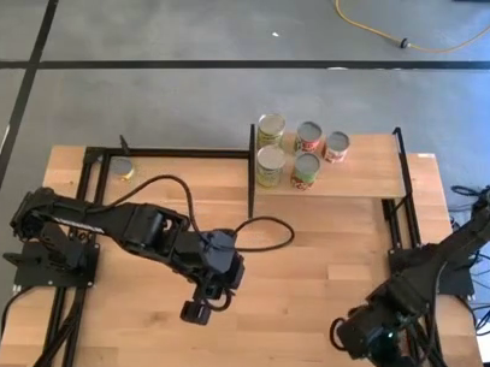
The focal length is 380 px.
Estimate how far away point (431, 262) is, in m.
0.655
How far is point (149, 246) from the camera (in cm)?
56.7
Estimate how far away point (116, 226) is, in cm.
57.2
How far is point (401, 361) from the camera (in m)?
0.723
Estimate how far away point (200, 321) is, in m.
0.641
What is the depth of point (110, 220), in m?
0.581
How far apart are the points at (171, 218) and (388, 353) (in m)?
0.502
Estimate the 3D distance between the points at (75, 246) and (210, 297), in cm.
41.1
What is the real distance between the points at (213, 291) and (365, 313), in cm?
27.5
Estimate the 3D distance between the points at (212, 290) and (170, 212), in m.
0.168
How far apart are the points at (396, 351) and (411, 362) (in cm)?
3.9
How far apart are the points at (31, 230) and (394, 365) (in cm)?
69.7
